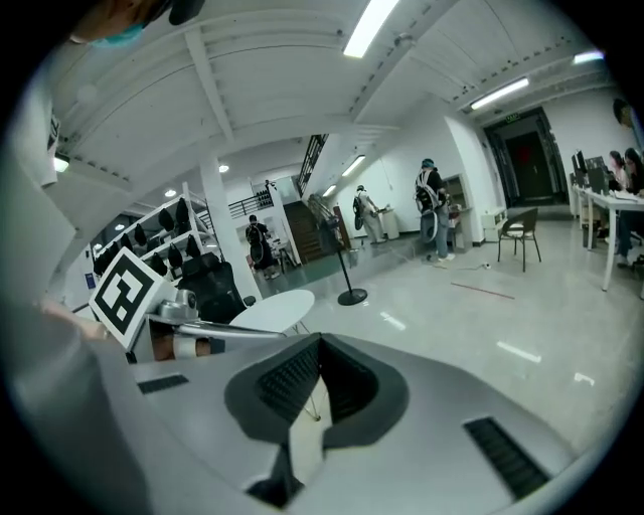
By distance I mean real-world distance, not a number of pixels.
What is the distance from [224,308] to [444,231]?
2.934m

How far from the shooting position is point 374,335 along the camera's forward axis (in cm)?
119.1

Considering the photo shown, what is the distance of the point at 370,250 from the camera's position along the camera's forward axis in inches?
120.75

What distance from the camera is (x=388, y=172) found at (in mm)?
3311

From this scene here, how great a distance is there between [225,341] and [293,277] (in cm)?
292.2

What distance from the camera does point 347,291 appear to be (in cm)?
217.8

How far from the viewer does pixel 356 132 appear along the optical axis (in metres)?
2.282

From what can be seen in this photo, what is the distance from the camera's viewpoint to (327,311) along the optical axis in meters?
1.865

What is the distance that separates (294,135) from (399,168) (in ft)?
7.948

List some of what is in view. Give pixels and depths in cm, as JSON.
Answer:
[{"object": "round desk", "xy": [273, 310], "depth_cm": 74.4}]

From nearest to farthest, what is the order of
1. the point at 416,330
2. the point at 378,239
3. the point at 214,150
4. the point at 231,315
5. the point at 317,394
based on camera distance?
the point at 317,394, the point at 416,330, the point at 231,315, the point at 214,150, the point at 378,239

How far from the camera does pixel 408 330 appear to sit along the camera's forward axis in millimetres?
1097

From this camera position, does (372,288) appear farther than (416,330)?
Yes

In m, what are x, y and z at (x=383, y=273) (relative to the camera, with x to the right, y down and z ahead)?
(0.990, 0.230, 2.470)

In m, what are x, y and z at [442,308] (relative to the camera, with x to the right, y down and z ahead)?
(1.073, 0.448, 1.160)

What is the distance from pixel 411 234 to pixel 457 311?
2.583m

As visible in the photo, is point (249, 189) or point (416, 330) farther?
point (249, 189)

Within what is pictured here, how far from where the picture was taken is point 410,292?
1.633 metres
